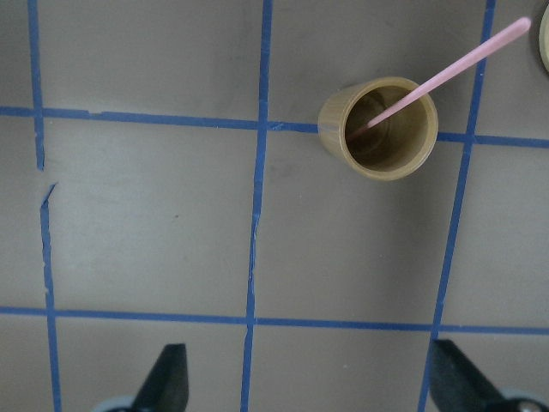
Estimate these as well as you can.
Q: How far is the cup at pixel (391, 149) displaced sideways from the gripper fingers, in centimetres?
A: For the cup at pixel (391, 149): 10.3 cm to the right.
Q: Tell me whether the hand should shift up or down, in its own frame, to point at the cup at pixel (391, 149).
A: To aim directly at the cup at pixel (391, 149), the end effector must shift, in its own frame, up.
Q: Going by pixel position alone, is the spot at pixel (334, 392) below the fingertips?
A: Yes.
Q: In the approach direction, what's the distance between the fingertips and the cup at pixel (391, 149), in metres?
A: That'd be 0.252 m.
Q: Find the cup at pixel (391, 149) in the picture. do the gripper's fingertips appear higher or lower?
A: The gripper's fingertips are lower in the picture.
